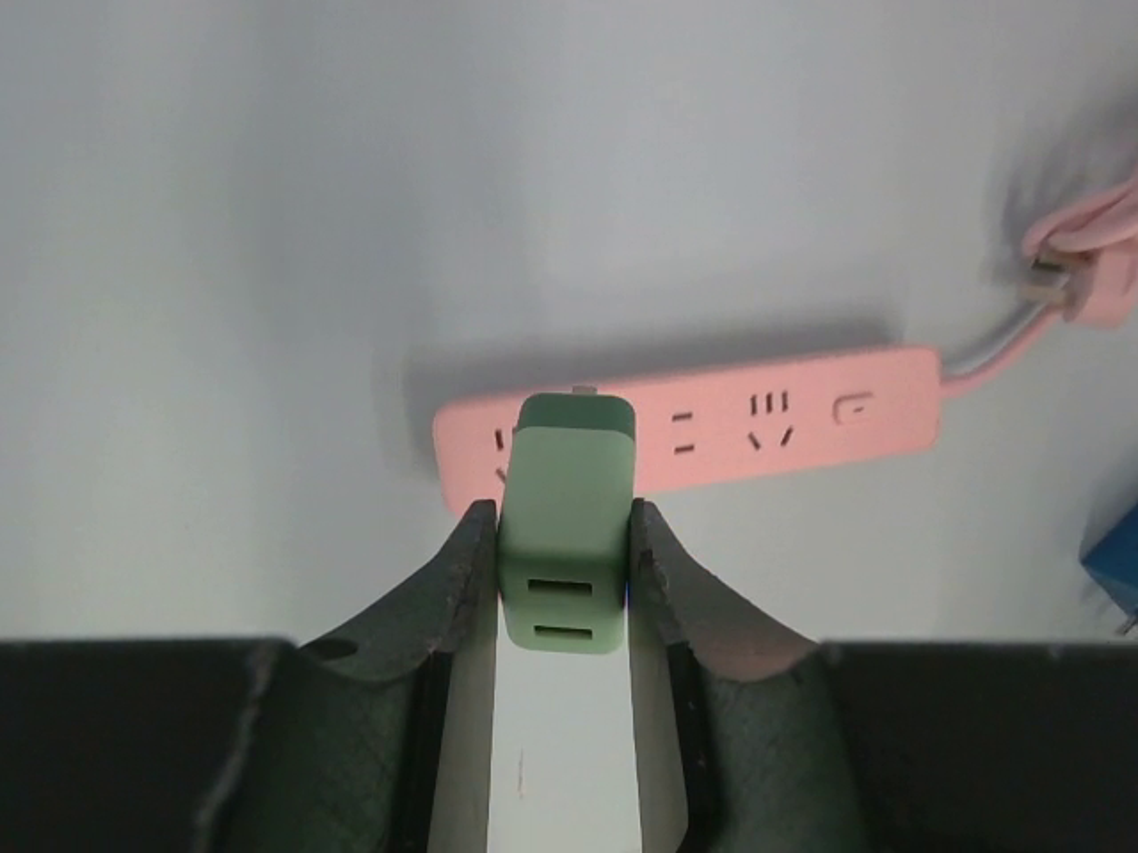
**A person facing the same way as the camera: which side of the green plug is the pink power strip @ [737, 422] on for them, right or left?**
right

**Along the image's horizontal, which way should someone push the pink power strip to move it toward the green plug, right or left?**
left

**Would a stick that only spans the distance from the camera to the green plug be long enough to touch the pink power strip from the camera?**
no

